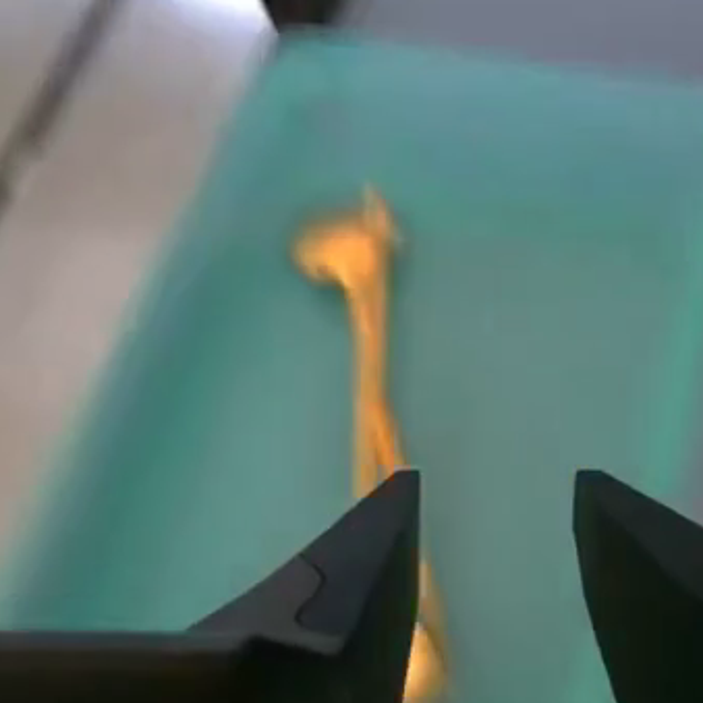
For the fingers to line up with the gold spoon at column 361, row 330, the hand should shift 4.0 centimeters to the left.
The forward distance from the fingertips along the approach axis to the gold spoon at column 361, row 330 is 17.0 centimeters.
